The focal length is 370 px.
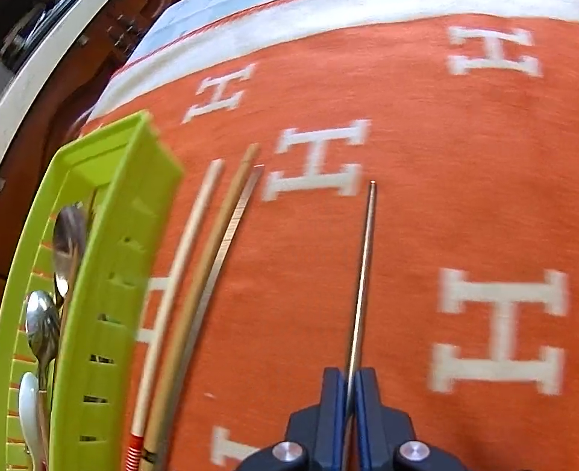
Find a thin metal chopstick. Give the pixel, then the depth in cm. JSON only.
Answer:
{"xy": [363, 277], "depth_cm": 13.8}

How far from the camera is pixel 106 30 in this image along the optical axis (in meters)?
0.455

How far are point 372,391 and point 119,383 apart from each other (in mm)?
137

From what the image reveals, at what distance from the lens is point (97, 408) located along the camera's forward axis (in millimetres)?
150

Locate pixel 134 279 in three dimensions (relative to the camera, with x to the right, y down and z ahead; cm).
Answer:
(-8.3, 2.1, 18.2)

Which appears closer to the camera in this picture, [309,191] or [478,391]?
[478,391]

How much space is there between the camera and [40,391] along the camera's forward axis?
0.177m

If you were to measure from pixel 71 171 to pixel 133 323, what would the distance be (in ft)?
0.473

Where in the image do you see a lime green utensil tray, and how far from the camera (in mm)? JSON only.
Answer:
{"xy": [118, 253], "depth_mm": 172}

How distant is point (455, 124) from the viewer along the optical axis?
0.149 m

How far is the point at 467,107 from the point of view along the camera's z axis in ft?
0.493

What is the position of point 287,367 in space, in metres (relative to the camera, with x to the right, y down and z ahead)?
(-0.002, 0.051, 0.138)

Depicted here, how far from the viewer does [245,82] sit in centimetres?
23.0

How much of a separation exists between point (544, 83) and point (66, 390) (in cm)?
26.6

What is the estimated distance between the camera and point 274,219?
170mm

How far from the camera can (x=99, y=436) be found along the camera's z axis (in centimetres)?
14.7

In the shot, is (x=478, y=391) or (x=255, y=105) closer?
(x=478, y=391)

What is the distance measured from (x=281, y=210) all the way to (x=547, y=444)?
5.72 inches

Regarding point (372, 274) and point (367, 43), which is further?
point (367, 43)
